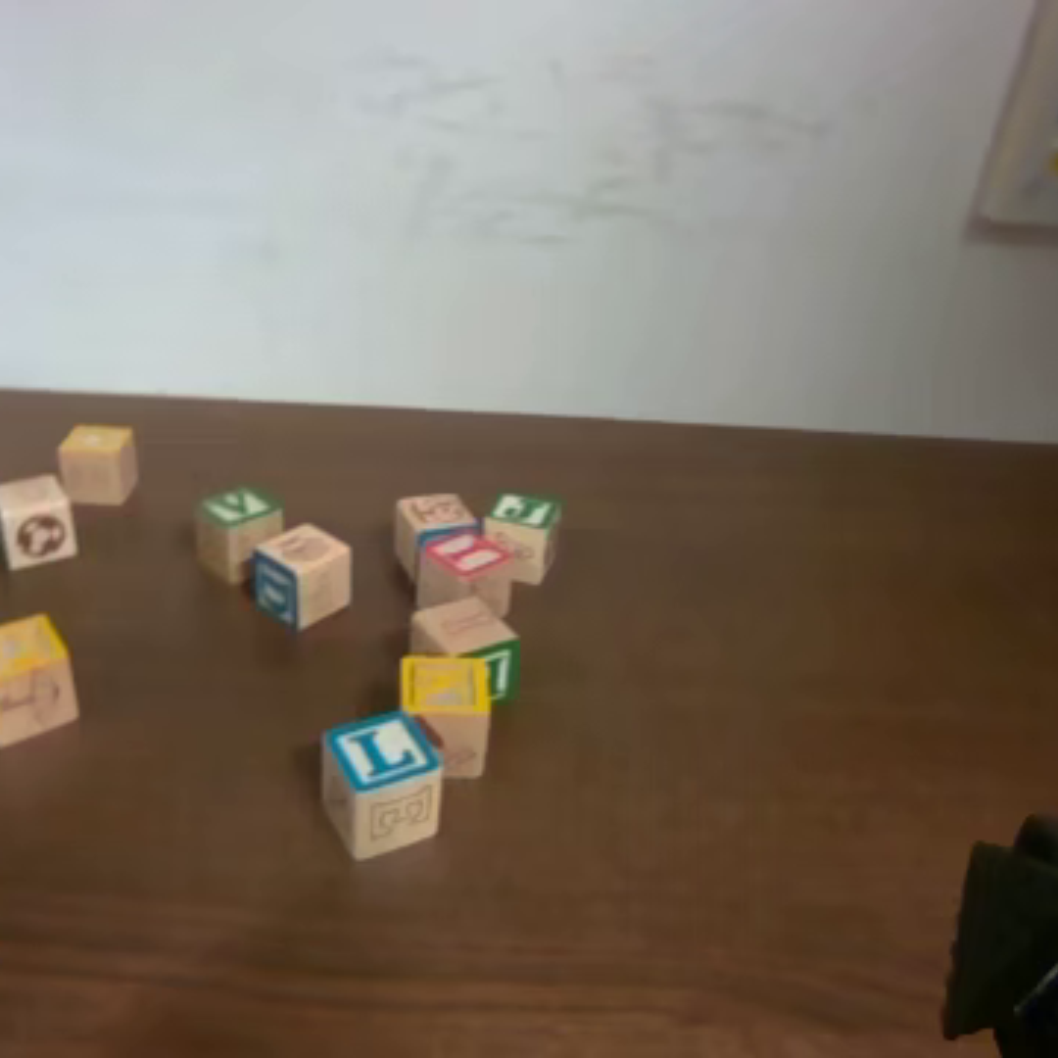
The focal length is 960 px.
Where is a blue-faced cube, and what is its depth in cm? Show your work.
Pixel: (304, 559)
Opposite edges: (302, 527), (302, 627)
Size in the image = 627 − 527 = 100 px
Real size ≈ 4.3 cm
Depth = focal length × real size ÷ size in the image = 960 × 4.3 ÷ 100 = 41.3 cm
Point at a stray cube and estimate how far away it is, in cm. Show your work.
Pixel: (383, 774)
Opposite edges: (363, 720), (400, 847)
Size in the image = √((400 − 363)² + (847 − 720)²) = 132 px
Real size ≈ 4.2 cm
Depth = focal length × real size ÷ size in the image = 960 × 4.2 ÷ 132 = 30.5 cm
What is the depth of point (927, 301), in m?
0.584
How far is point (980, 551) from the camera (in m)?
0.501
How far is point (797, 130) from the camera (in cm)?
53.6
